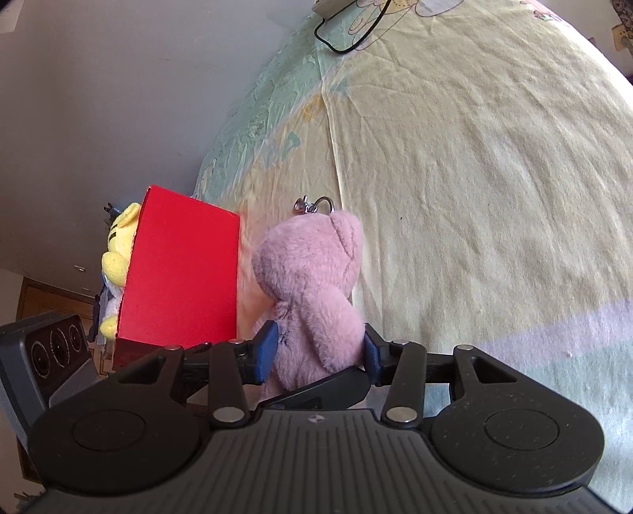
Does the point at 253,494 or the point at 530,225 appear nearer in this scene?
the point at 253,494

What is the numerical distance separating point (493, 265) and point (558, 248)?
0.032 metres

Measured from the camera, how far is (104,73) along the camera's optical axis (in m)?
0.462

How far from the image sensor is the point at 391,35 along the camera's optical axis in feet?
0.698

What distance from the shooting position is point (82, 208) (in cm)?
93.7

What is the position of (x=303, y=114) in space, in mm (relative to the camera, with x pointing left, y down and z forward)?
(16, -160, 305)

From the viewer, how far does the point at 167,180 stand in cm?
86.0

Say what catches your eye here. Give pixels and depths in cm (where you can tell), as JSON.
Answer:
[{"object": "bear", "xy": [312, 285], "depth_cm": 13.5}, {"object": "red box", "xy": [182, 272], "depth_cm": 29.2}, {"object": "dark speaker", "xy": [47, 356]}, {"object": "yellow plush toy", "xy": [118, 245], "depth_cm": 26.3}]

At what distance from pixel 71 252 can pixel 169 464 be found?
6.293ft

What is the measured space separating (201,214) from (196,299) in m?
0.110

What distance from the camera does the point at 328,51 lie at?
1.022ft

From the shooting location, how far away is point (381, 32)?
228 mm

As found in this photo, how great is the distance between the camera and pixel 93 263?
1.435m

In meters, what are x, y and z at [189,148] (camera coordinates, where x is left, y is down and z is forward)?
(0.366, -0.309, 0.745)

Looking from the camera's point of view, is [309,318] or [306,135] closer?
[309,318]

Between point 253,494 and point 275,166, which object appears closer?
point 253,494

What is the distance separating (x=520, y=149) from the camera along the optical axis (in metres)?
0.110

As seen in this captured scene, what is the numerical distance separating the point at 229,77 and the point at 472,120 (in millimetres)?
604
